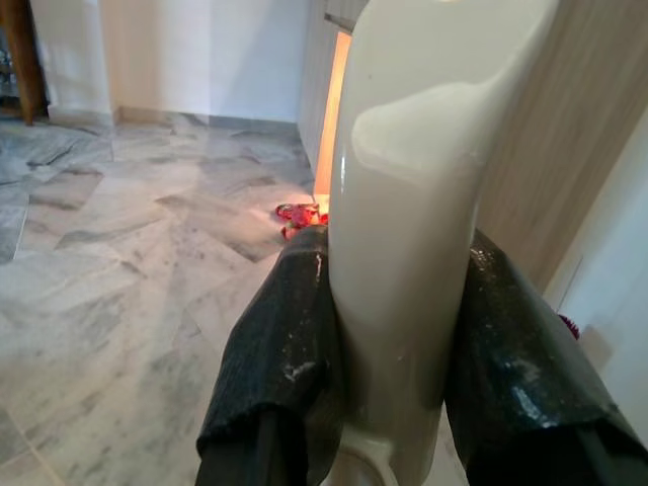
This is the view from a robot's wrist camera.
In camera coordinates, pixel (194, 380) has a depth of 992 millimetres.
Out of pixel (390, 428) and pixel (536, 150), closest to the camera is pixel (390, 428).
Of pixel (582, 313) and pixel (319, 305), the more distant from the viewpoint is pixel (582, 313).
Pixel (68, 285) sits 1210 millimetres from the camera.
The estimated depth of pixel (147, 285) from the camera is 1265 millimetres.
